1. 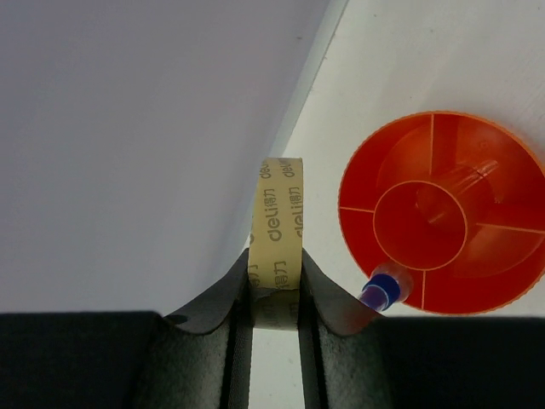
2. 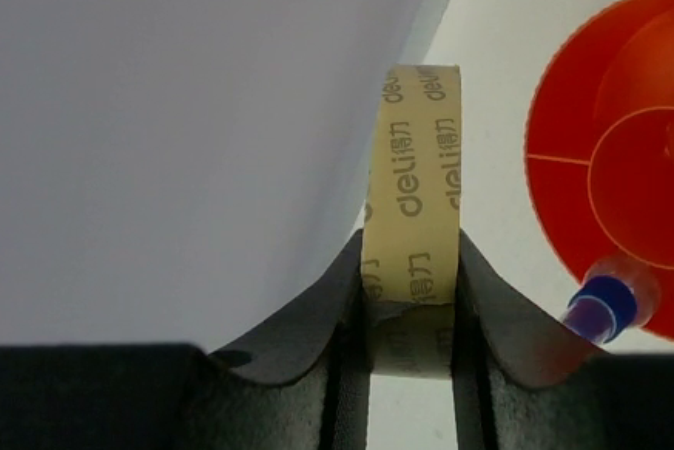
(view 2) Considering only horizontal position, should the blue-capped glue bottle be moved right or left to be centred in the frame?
Left.
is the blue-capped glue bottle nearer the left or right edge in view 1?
Right.
